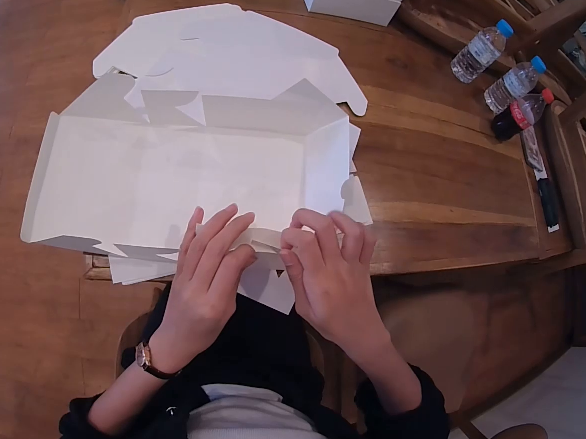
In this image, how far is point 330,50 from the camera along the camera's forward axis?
0.43m

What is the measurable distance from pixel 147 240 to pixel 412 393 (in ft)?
1.19

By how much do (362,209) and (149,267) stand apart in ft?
0.85

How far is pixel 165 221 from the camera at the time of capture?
306mm

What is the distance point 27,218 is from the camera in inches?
9.31

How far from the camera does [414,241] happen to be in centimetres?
39.4

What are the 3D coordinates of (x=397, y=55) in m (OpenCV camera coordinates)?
(0.205, -0.290, 0.481)

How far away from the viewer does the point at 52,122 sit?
263mm

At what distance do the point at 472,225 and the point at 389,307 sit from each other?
446 millimetres

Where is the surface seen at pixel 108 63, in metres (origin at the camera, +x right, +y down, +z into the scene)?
(-0.242, -0.223, 0.330)

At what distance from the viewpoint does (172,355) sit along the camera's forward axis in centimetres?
26.5

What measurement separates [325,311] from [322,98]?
208 mm

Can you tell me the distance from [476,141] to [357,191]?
30.8 cm

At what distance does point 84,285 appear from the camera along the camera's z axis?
0.88 m

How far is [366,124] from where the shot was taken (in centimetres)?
41.7

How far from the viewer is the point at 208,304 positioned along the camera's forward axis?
0.780 ft

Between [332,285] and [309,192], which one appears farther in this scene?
[309,192]

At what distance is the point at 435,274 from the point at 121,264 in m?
0.92

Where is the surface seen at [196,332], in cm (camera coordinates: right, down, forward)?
(-8.2, 10.1, 25.0)
